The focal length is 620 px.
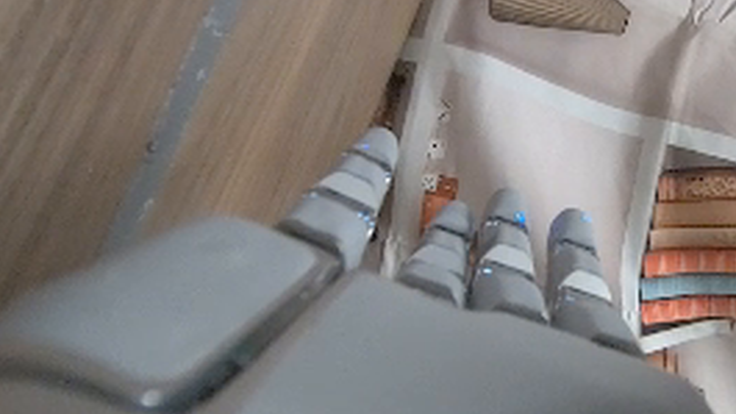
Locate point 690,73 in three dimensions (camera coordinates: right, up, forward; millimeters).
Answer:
(268, 105, 468)

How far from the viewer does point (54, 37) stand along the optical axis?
18.5 centimetres

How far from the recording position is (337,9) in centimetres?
34.6

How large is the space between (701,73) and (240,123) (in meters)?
0.37

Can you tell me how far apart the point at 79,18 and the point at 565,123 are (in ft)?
1.24

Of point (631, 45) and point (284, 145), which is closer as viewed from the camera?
point (284, 145)

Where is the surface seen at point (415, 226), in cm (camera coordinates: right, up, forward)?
(4.1, -1.4, 50.6)

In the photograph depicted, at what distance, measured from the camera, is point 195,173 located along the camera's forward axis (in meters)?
0.28

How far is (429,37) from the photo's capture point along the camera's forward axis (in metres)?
0.50

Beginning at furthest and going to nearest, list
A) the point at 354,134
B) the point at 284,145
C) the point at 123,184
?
the point at 354,134, the point at 284,145, the point at 123,184

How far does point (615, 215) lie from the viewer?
48.7cm

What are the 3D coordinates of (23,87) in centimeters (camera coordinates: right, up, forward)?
(-7.6, 2.7, 18.3)

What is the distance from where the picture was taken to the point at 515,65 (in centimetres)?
49.1

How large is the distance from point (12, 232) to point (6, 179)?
0.02 meters

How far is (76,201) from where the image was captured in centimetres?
22.0

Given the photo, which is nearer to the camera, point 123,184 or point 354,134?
point 123,184

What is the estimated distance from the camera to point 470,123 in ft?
1.62

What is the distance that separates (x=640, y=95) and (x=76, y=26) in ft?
1.37

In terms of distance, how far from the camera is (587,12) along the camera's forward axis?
19.16 inches

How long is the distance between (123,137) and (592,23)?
384 mm

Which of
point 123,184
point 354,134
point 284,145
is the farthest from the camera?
point 354,134

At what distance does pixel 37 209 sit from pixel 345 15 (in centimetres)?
20.1
